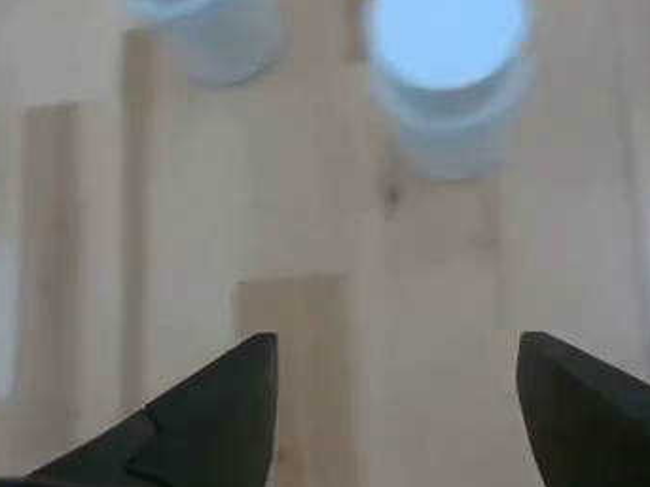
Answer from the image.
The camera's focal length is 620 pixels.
The distance between the lens and point <518, 324> is 19.1 cm.
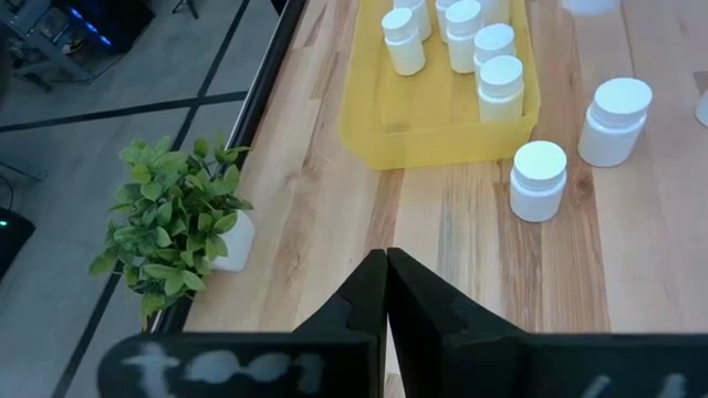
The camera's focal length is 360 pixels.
The distance between the lens and point <210, 160> is 36.7 cm.
